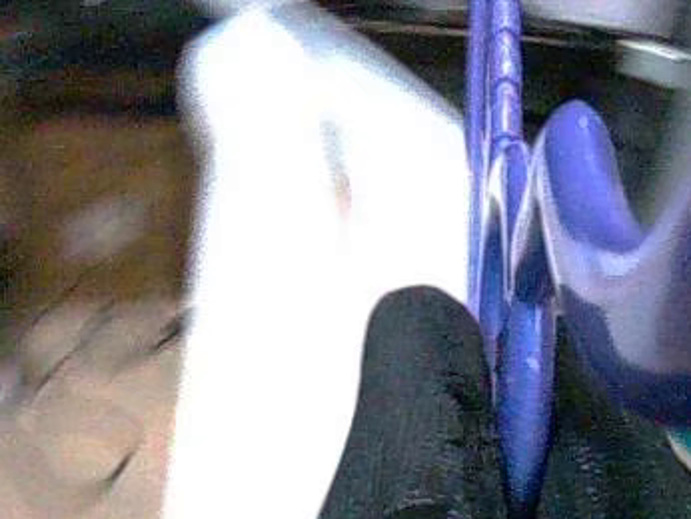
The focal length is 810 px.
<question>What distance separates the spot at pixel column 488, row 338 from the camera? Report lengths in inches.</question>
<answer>Around 4.1 inches.</answer>
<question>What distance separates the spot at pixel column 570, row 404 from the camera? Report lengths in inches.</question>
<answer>Around 2.8 inches.</answer>
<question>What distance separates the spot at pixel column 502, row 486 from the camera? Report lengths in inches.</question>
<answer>Around 2.6 inches.</answer>
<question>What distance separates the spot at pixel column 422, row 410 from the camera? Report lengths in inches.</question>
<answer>Around 2.7 inches.</answer>
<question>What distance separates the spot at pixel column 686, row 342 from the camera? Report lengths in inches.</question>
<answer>Around 2.4 inches.</answer>
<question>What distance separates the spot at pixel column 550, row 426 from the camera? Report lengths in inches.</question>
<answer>Around 2.7 inches.</answer>
